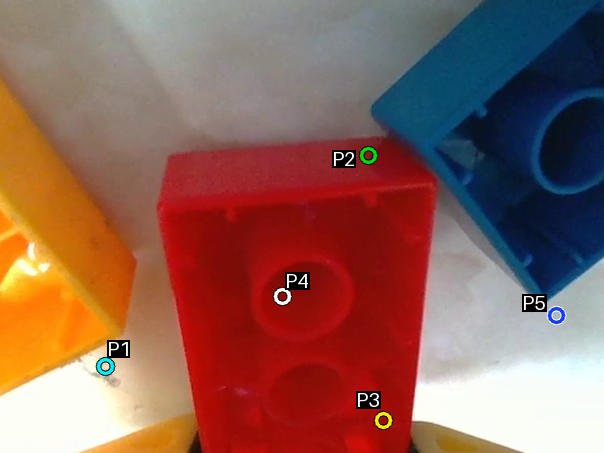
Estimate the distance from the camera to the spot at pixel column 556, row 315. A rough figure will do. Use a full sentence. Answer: The z-distance from the camera to the spot at pixel column 556, row 315 is 10 cm.
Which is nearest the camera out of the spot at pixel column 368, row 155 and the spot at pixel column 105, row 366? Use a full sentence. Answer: Between the spot at pixel column 368, row 155 and the spot at pixel column 105, row 366, the one more in the foreground is the spot at pixel column 368, row 155.
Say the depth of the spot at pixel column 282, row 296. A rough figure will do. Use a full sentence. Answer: The depth of the spot at pixel column 282, row 296 is 6 cm.
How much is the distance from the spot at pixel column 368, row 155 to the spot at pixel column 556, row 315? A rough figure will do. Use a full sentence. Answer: The actual distance between the spot at pixel column 368, row 155 and the spot at pixel column 556, row 315 is close to 6 cm.
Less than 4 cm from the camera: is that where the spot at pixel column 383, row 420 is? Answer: Nope
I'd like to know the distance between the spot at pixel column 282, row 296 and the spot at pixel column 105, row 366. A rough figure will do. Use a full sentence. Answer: A string stretched from the spot at pixel column 282, row 296 to the spot at pixel column 105, row 366 would measure 4 cm.
